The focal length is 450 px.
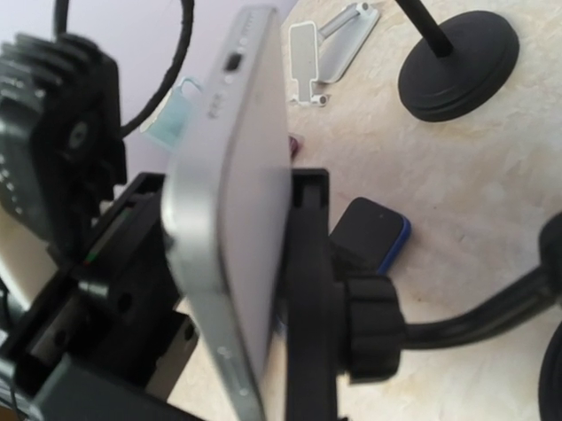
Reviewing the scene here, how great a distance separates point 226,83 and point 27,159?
52 millimetres

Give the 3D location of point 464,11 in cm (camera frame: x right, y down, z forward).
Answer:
(17.4, -18.9, 39.2)

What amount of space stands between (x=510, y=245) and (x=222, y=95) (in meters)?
0.238

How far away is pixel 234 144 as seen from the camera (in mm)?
62

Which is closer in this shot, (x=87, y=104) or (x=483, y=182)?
(x=87, y=104)

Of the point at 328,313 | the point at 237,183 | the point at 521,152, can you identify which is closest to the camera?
the point at 237,183

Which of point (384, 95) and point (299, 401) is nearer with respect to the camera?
point (299, 401)

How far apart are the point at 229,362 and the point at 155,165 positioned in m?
0.743

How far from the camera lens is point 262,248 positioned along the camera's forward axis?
0.087m

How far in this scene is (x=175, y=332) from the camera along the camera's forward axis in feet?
0.581

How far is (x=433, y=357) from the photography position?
256 mm

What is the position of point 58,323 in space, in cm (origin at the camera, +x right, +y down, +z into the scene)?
(-7.4, 3.8, 13.9)

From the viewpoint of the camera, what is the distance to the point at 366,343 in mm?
96

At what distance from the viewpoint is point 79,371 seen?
11.7cm

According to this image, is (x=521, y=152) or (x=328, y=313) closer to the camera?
(x=328, y=313)

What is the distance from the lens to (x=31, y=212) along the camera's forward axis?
0.345 feet

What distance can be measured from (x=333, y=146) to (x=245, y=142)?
0.390 meters

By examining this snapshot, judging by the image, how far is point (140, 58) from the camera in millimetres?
722

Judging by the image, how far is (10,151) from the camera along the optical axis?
3.46 inches

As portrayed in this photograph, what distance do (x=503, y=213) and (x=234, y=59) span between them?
0.242 m

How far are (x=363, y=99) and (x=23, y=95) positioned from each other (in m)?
0.400

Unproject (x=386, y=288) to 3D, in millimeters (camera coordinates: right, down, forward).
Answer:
(25, 19, 106)

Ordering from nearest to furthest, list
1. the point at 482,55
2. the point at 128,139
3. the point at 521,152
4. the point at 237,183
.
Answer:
the point at 237,183 → the point at 521,152 → the point at 482,55 → the point at 128,139
